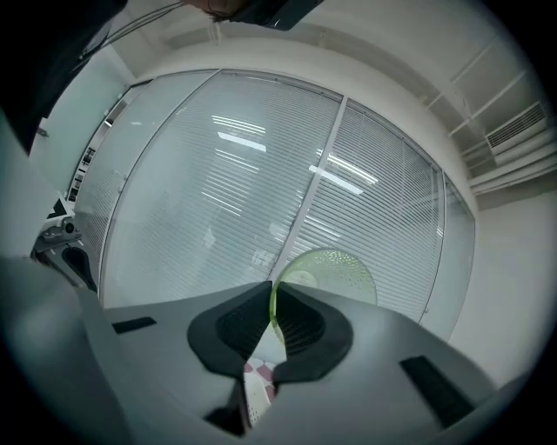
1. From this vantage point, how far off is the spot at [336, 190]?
About 603 millimetres.
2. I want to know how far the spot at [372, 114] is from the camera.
Depth: 667 millimetres.
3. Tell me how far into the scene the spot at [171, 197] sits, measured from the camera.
The camera is 585 millimetres from the spot at [171, 197].
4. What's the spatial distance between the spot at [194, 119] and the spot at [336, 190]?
About 975 millimetres apart.
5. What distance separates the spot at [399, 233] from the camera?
I'd estimate 585 millimetres.
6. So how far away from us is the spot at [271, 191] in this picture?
Estimated at 595 millimetres.
